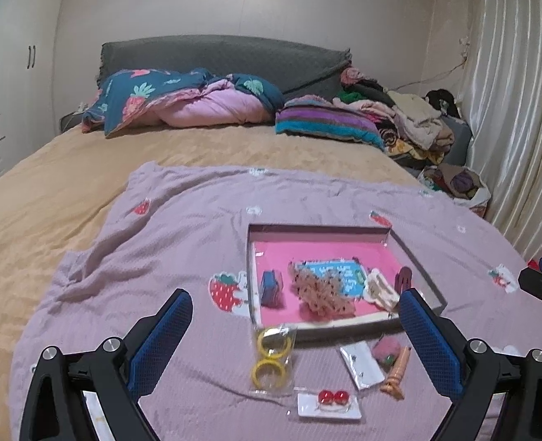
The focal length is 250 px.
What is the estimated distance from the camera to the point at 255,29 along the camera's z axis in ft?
5.760

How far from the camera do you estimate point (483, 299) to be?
36.5 cm

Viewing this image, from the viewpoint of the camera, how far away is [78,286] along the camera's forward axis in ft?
0.972

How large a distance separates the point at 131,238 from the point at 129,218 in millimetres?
58

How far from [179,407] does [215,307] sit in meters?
0.155

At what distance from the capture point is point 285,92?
190.7 cm

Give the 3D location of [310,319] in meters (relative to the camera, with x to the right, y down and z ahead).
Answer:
(0.054, 0.139, 0.337)

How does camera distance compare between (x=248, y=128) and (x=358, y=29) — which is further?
(x=358, y=29)

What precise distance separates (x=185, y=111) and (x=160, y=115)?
0.132 metres

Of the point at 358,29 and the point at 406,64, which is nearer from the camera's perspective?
the point at 358,29

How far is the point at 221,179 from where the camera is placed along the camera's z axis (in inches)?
26.49

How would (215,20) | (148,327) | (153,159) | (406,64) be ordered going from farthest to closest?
(406,64) > (215,20) > (153,159) > (148,327)

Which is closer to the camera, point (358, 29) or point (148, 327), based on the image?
point (148, 327)

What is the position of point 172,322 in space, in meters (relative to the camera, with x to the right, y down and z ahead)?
(-0.040, 0.041, 0.092)

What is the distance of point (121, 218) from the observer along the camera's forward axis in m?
0.461

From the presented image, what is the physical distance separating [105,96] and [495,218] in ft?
8.481

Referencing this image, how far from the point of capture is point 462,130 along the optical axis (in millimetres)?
1541

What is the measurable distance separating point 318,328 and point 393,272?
235 millimetres

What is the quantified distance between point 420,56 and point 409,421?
295.7cm

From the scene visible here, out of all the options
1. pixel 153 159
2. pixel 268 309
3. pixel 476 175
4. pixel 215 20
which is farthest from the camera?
pixel 215 20

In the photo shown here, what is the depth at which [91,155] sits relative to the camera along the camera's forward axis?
84.3 cm

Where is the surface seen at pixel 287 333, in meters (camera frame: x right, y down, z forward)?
(0.017, 0.125, 0.263)

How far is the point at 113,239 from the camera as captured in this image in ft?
1.262
